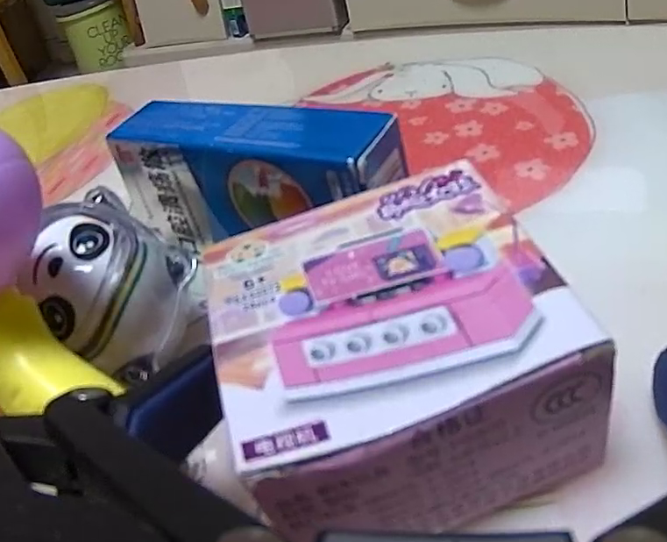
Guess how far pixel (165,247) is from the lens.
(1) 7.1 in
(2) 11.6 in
1
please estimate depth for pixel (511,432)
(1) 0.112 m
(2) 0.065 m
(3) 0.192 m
1
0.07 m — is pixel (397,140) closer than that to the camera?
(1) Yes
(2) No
2
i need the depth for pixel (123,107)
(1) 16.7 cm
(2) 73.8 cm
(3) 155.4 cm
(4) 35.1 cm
4
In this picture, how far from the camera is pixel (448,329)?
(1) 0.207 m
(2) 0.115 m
2
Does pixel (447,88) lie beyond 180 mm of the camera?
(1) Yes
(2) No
1
